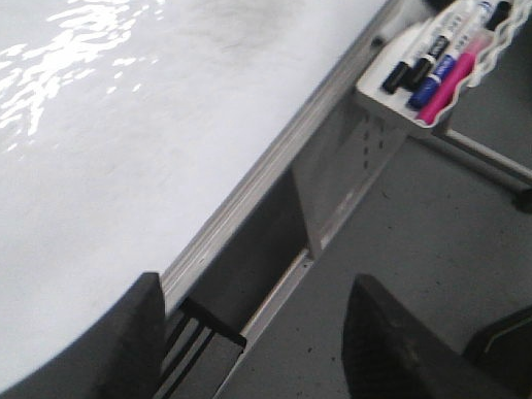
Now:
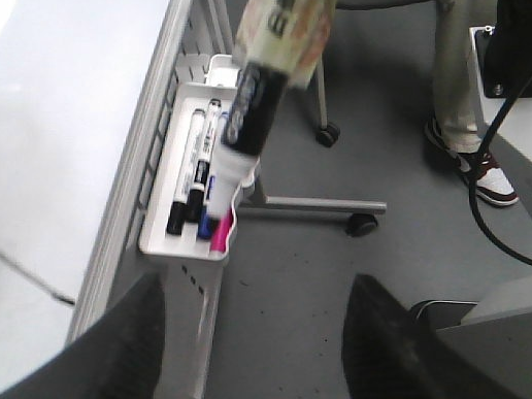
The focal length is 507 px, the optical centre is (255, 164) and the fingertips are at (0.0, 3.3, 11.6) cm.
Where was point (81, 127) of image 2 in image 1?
out of view
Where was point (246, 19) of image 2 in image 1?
out of view
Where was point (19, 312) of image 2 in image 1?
[287, 57]
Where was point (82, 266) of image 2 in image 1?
[340, 52]
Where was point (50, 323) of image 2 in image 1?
[302, 79]
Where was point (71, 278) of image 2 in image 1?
[328, 57]
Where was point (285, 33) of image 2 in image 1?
out of view
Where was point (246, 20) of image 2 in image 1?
out of view
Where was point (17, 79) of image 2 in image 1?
out of view
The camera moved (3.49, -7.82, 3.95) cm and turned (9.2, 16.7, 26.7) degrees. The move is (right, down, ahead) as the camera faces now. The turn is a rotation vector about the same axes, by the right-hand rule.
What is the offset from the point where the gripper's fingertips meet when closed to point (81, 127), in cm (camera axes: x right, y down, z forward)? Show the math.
Match in image 1: out of view, so can't triangulate
Depth ~ 33.4 cm
Right of the camera ~ -11.3 cm
Down from the camera ~ -2.5 cm
From the fingertips = (right, down, depth) - fingertips = (-11.3, -2.5, 33.4) - (0.0, 3.3, 11.6) = (-11.3, -5.8, 21.8) cm
Would the fingertips close on that exact spot? no
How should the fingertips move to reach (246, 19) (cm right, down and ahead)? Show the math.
Match in image 1: out of view, so can't triangulate
Depth ~ 15.9 cm
Right of the camera = (x - centre x) * depth / focal length = (246 - 255) * 15.9 / 507 = -0.3 cm
Down from the camera = (y - centre y) * depth / focal length = (19 - 164) * 15.9 / 507 = -4.5 cm
From the fingertips = (right, down, depth) - fingertips = (-0.3, -4.5, 15.9) - (0.0, 3.3, 11.6) = (-0.3, -7.8, 4.3) cm
Would the fingertips close on that exact spot? no
